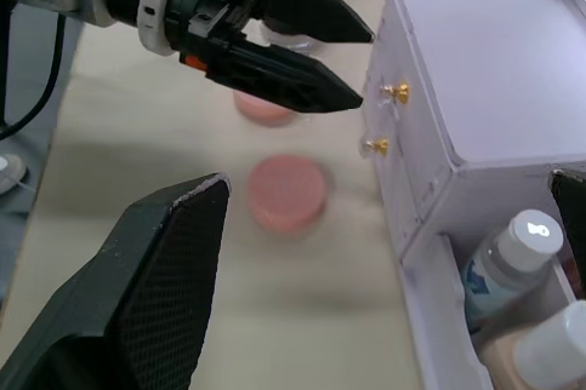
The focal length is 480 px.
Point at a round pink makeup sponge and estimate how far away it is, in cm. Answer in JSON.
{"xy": [288, 184], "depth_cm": 33.2}
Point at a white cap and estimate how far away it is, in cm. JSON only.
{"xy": [562, 348], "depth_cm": 18.7}
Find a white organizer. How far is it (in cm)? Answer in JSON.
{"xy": [519, 96], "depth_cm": 25.9}
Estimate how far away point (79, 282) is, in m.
0.062
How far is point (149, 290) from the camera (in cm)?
6.4
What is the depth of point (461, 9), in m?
0.305
